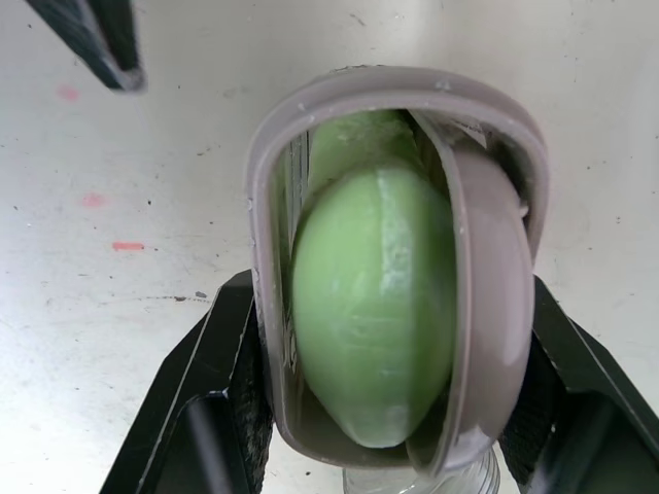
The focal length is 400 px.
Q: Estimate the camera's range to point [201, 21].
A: Approximately 11.1 cm.
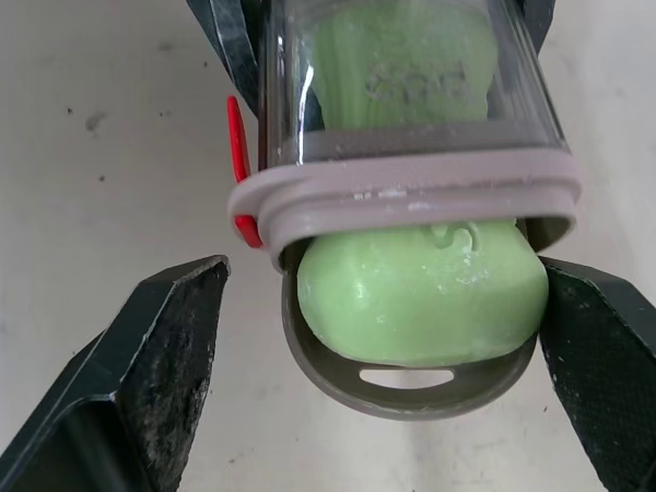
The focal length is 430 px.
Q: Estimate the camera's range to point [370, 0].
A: Approximately 9.0 cm.
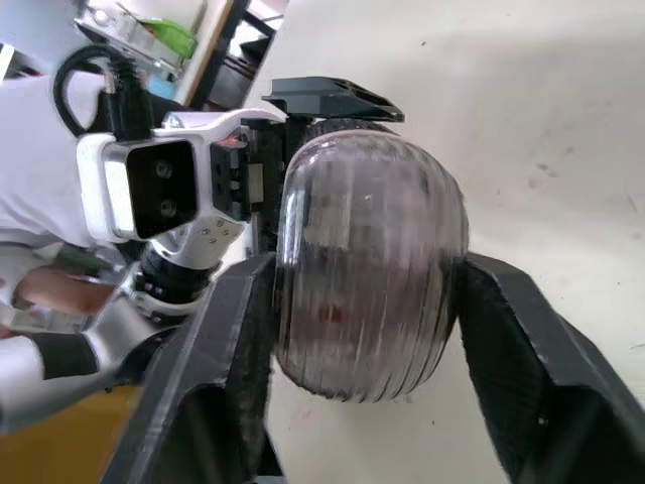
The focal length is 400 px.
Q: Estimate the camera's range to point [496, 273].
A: Approximately 7.6 cm.
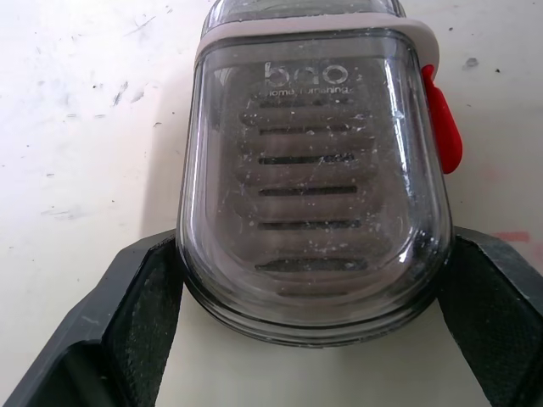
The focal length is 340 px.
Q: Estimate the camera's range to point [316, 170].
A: Approximately 8.1 cm.
